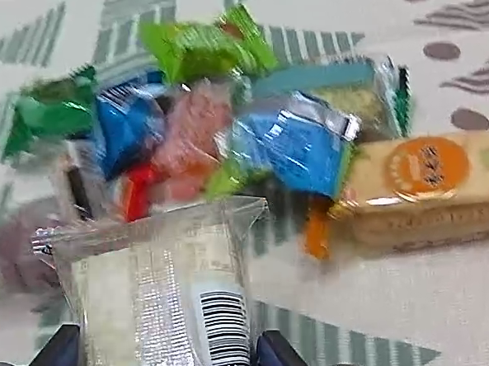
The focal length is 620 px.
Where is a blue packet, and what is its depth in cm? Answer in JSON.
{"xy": [129, 115], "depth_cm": 27.9}
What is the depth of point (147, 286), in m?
0.14
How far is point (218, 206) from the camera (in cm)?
15.2
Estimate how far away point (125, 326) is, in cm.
13.4
